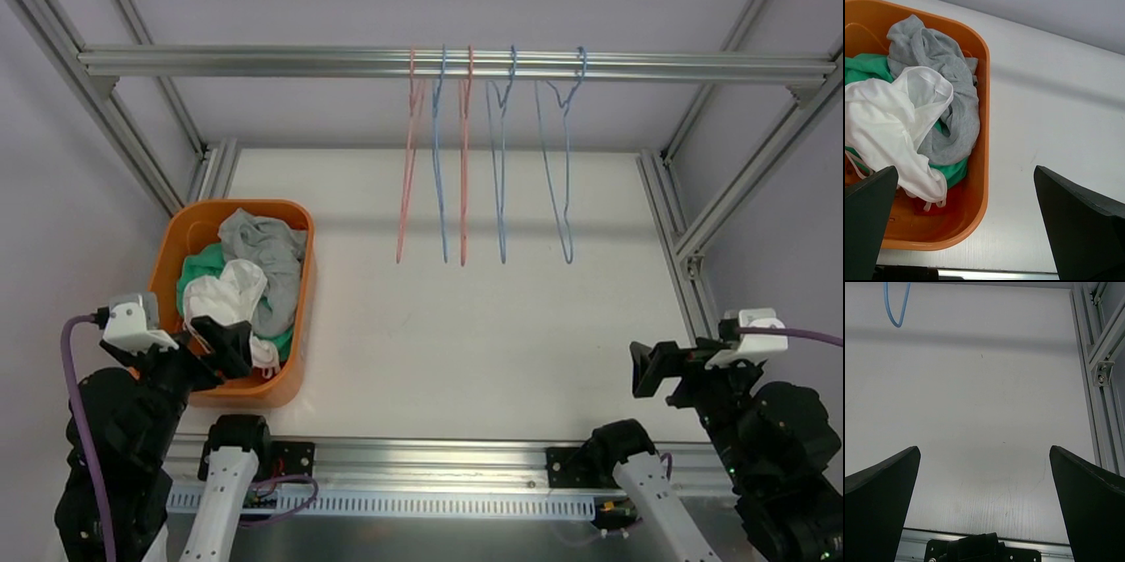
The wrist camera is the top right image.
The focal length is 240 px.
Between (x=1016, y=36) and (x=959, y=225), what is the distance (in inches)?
23.98

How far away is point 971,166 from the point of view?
1.213 feet

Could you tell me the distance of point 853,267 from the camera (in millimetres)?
89

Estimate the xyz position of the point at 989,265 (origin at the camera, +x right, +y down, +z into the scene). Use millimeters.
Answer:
(8, 230, 430)

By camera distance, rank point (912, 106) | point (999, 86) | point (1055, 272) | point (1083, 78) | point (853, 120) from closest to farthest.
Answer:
point (853, 120) → point (912, 106) → point (1055, 272) → point (999, 86) → point (1083, 78)

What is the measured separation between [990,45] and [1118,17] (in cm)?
44.7

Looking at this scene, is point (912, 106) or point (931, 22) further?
point (931, 22)

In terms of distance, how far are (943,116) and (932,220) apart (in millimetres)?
191

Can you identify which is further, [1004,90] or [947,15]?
[947,15]

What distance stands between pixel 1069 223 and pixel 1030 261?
16.20 inches

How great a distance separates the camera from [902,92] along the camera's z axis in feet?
1.028

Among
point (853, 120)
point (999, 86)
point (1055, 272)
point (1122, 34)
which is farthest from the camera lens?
point (1122, 34)

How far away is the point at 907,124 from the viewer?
309mm

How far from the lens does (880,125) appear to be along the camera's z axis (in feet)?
0.933

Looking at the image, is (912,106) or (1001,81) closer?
(912,106)

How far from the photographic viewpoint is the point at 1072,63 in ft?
2.490

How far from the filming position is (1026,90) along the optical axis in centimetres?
64.5

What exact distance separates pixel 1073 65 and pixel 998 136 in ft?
1.274

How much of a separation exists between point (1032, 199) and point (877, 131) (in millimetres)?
358

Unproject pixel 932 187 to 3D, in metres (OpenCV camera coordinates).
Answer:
(-0.073, 0.065, 0.320)

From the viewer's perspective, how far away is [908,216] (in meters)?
0.400

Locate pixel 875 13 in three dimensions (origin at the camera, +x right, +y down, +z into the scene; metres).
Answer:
(-0.193, -0.222, 0.399)

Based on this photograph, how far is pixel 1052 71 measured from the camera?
711 mm
